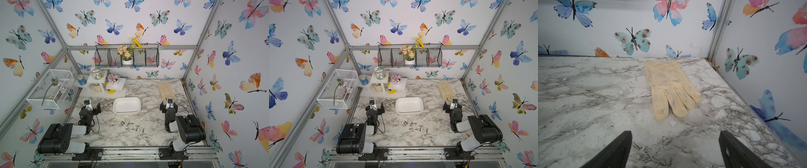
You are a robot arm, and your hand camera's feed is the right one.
Relative to my fingers, the cream glove at pixel x=668, y=87 is on my left.
Along where the gripper points, the separation between its tips and the cream glove at pixel x=668, y=87 is 0.172 m.
